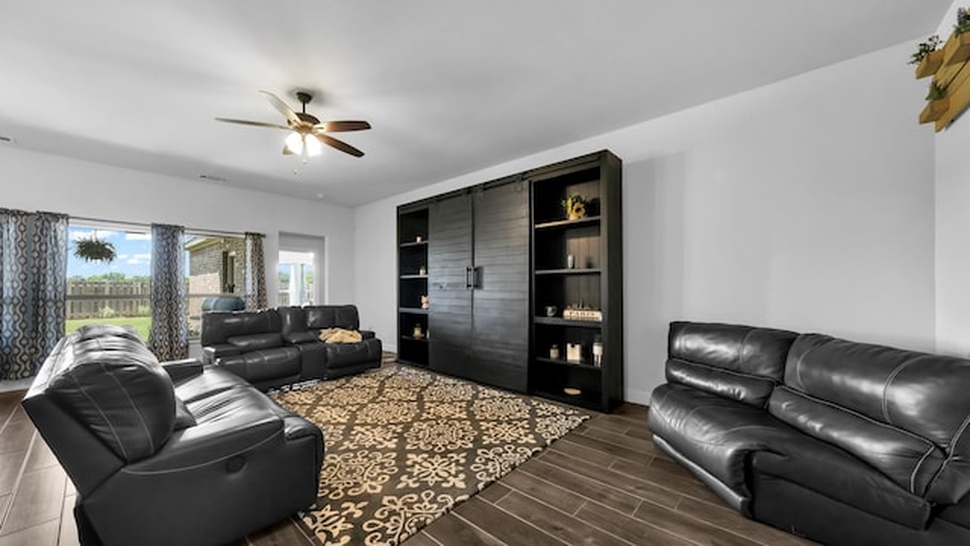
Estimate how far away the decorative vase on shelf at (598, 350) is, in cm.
344.4
